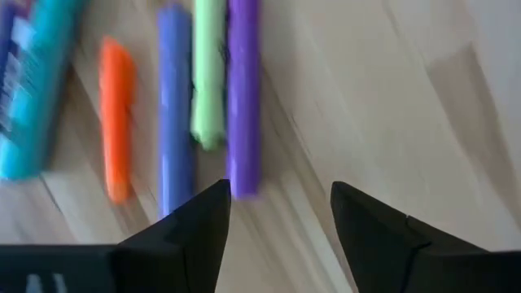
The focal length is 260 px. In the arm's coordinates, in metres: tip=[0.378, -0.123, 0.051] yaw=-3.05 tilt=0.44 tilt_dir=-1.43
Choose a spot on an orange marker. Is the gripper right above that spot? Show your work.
Orange marker: pixel (118, 67)
Going straight down, the gripper lands at: (281, 188)
Gap right in the picture: about -0.090 m
Gap up in the picture: about 0.068 m
Picture right, in the arm's axes = (cos(yaw), sin(yaw)) = (cos(-3.05), sin(-3.05)) = (-0.996, -0.091)
Picture up, in the arm's axes = (-sin(yaw), cos(yaw)) = (0.091, -0.996)
Move = gap right * picture right + gap up * picture up = -0.090 * (-0.996, -0.091) + 0.068 * (0.091, -0.996) = (0.096, -0.060) m
Target = tip + move = (0.378, -0.123) + (0.096, -0.060) = (0.474, -0.183) m
Length of the move = sqrt(0.096^2 + (-0.060)^2) = 0.113 m
Lined up (within 0.02 m)? 0.113 >= 0.02, so no
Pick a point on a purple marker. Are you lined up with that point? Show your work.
Purple marker: pixel (242, 32)
Going straight down, the gripper lands at: (281, 188)
Gap right in the picture: about -0.020 m
Gap up in the picture: about 0.083 m
Picture right, in the arm's axes = (cos(yaw), sin(yaw)) = (cos(-3.05), sin(-3.05)) = (-0.996, -0.091)
Picture up, in the arm's axes = (-sin(yaw), cos(yaw)) = (0.091, -0.996)
Move = gap right * picture right + gap up * picture up = -0.020 * (-0.996, -0.091) + 0.083 * (0.091, -0.996) = (0.027, -0.081) m
Target = tip + move = (0.378, -0.123) + (0.027, -0.081) = (0.405, -0.204) m
Length of the move = sqrt(0.027^2 + (-0.081)^2) = 0.085 m
Lined up (within 0.02 m)? 0.085 >= 0.02, so no
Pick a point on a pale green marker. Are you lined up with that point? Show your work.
Pale green marker: pixel (208, 133)
Going straight down, the gripper lands at: (281, 188)
Gap right in the picture: about -0.038 m
Gap up in the picture: about 0.031 m
Picture right, in the arm's axes = (cos(yaw), sin(yaw)) = (cos(-3.05), sin(-3.05)) = (-0.996, -0.091)
Picture up, in the arm's axes = (-sin(yaw), cos(yaw)) = (0.091, -0.996)
Move = gap right * picture right + gap up * picture up = -0.038 * (-0.996, -0.091) + 0.031 * (0.091, -0.996) = (0.041, -0.027) m
Target = tip + move = (0.378, -0.123) + (0.041, -0.027) = (0.419, -0.150) m
Length of the move = sqrt(0.041^2 + (-0.027)^2) = 0.049 m
Lined up (within 0.02 m)? 0.049 >= 0.02, so no
